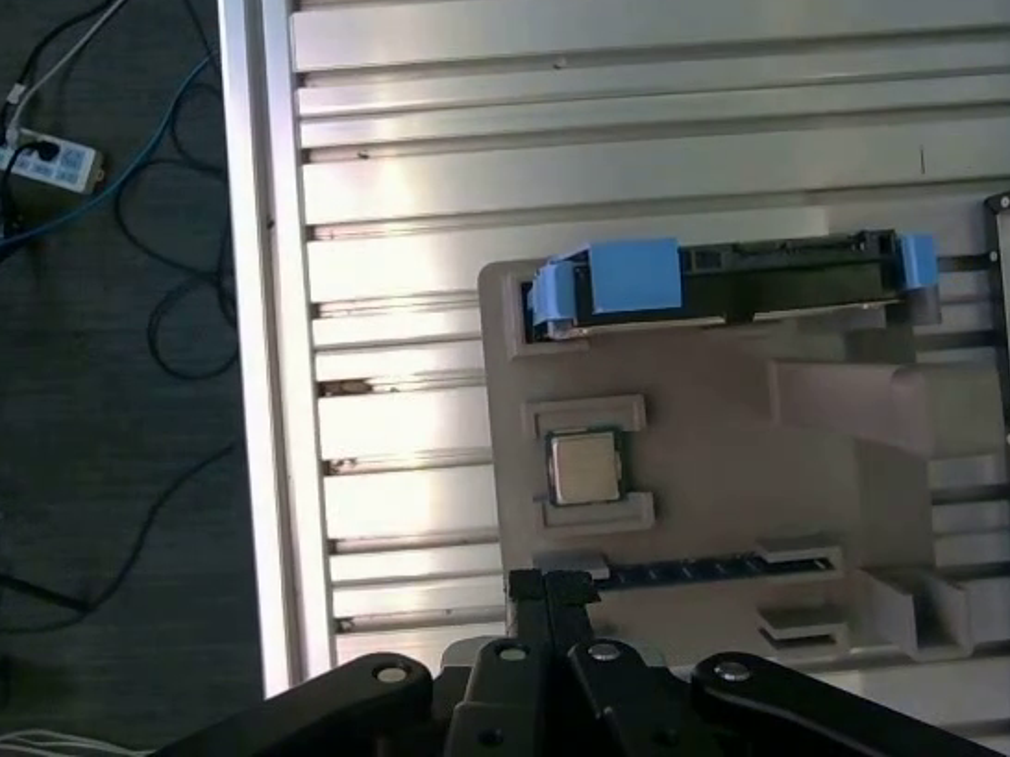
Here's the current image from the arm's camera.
Query: If a waterline drawn on the image rose steadily from its bottom edge, which of the small silver chip at (583, 459) or the power strip would it reach first?
Result: the small silver chip
Query: Pulled directly away from the camera, would the small silver chip at (583, 459) lead the way ahead of the power strip?
Result: no
Query: Does the power strip lie within pixel columns width / 2 to width?
Result: no
Query: After turning the image 90 degrees counterclockwise, is the power strip below or above the small silver chip at (583, 459)?
Result: below
Query: If fog creeps into the image from the bottom edge, which of the small silver chip at (583, 459) or the power strip is swallowed first?
Result: the small silver chip
Query: If a sensor reports each object's distance from the lens in meters, which reading would be higher, the small silver chip at (583, 459) or the power strip?
Result: the power strip
